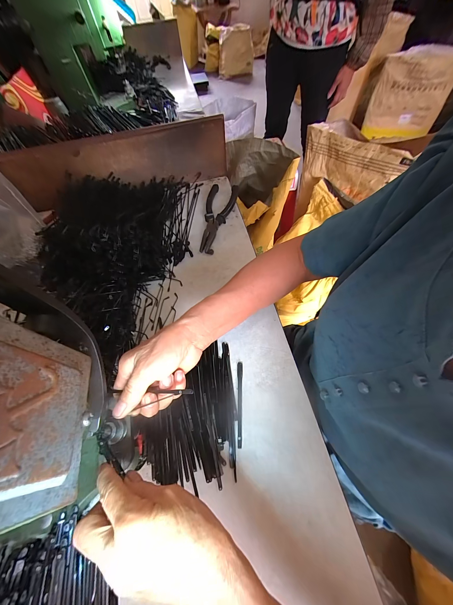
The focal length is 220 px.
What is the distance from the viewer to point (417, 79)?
4.041 feet

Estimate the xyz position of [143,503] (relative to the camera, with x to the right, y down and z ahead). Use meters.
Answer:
(-0.061, 0.147, 0.162)

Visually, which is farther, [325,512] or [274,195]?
[274,195]

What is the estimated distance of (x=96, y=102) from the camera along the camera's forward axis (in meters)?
0.769

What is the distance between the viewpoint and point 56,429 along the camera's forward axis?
0.411 feet

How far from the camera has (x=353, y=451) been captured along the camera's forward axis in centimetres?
22.1

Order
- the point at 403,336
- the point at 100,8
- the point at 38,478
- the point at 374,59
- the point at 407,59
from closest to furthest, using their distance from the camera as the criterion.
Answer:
the point at 38,478
the point at 403,336
the point at 100,8
the point at 407,59
the point at 374,59

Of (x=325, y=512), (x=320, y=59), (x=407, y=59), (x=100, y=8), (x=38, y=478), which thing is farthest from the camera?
(x=407, y=59)

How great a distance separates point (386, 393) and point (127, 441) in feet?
0.880

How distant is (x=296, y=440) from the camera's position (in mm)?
267

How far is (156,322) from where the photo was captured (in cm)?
35.7

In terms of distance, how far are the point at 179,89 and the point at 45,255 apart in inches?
42.03

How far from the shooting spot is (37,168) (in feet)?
1.500

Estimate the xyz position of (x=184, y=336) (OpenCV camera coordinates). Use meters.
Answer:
(-0.045, 0.036, 0.234)

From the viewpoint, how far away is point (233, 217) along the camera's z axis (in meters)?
0.471

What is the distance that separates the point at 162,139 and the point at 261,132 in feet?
4.876

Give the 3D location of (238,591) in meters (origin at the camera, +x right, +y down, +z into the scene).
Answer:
(0.008, 0.183, 0.140)

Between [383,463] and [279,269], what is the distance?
0.221 meters

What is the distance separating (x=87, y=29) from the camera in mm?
632

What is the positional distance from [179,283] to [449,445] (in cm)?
36.2

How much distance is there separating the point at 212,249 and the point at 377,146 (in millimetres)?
733

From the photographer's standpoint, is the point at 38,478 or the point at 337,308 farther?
the point at 337,308

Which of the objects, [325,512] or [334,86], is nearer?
[325,512]
